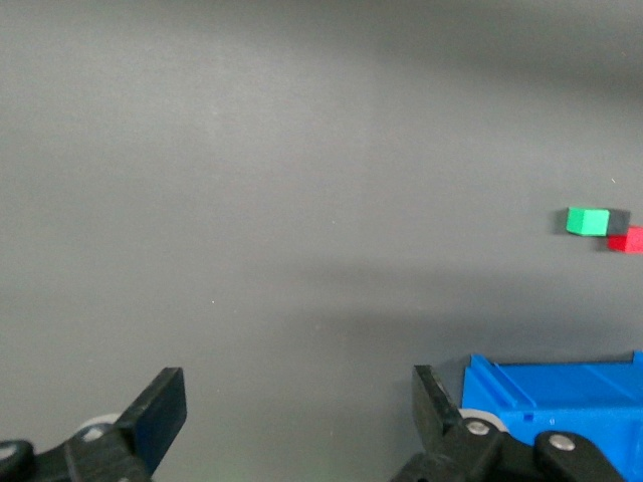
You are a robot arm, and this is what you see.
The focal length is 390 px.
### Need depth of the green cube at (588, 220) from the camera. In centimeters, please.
About 54.3 centimeters.

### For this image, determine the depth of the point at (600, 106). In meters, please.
About 0.543 meters.

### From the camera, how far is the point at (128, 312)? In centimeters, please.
About 56.7 centimeters.

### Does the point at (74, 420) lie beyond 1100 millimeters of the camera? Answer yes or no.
No.

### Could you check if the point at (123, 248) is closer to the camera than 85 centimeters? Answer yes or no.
Yes.

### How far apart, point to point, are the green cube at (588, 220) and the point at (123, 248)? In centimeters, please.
About 65.7 centimeters.

